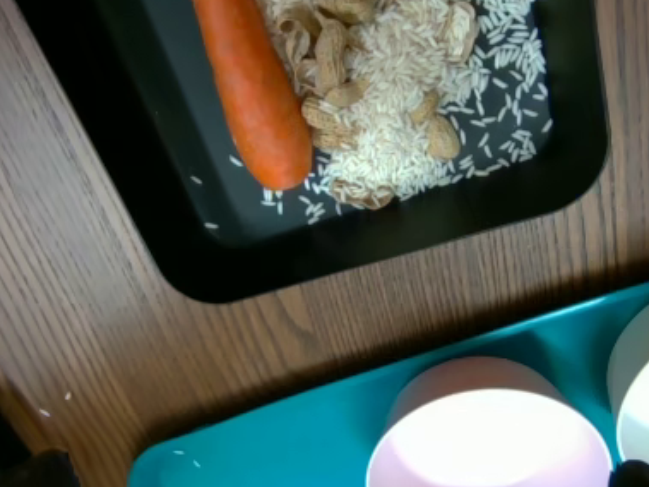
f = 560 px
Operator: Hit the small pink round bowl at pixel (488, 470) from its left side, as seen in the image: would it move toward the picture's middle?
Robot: No
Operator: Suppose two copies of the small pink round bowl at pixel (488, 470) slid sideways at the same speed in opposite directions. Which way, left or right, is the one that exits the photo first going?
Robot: Right
